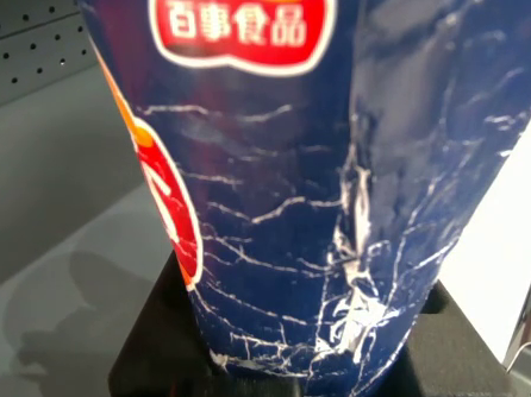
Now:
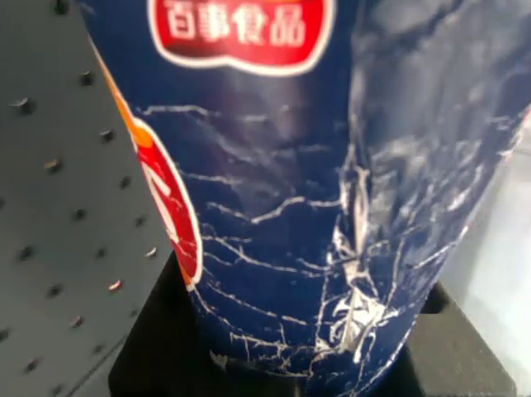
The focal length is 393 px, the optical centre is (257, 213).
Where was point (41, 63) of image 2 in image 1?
out of view
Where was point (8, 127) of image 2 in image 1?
out of view
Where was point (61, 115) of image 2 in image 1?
out of view
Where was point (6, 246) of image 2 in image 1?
out of view
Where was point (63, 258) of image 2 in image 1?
out of view
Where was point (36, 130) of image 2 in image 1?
out of view
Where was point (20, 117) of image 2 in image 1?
out of view
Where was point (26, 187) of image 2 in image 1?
out of view
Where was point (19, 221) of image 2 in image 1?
out of view
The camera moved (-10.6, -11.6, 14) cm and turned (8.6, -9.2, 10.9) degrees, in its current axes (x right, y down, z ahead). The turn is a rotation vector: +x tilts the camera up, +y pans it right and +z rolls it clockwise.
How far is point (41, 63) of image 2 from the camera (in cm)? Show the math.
Same point in image 1: out of view, so can't triangulate
Depth by eye ~ 12.3 cm
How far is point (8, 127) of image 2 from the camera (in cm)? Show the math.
Same point in image 1: out of view, so can't triangulate
Depth by eye ~ 12.3 cm
